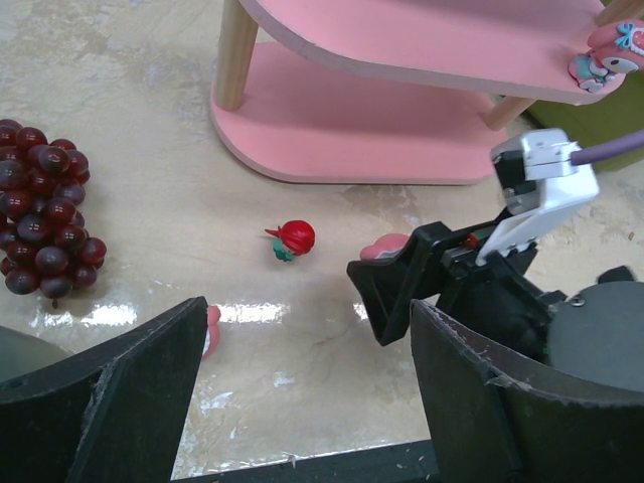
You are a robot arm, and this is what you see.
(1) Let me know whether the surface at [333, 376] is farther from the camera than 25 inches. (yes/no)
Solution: No
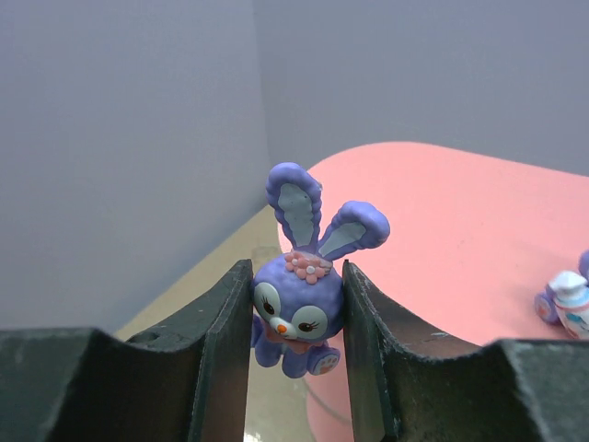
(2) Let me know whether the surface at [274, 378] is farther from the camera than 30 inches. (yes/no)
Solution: No
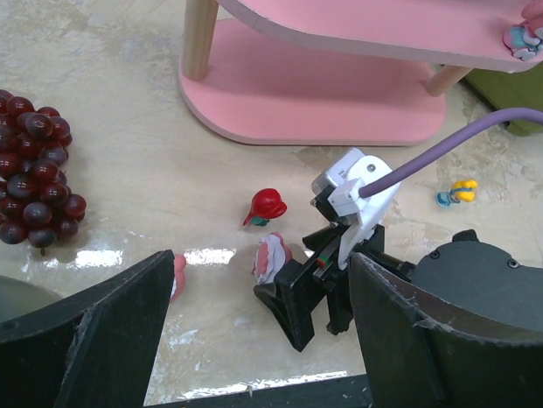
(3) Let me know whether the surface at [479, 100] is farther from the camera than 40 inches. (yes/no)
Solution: No
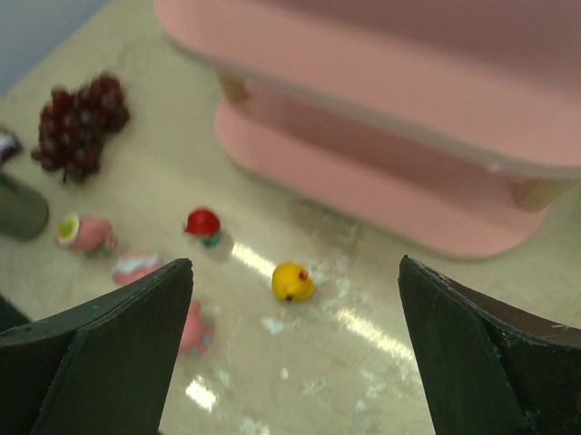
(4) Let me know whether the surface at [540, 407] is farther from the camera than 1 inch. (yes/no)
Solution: Yes
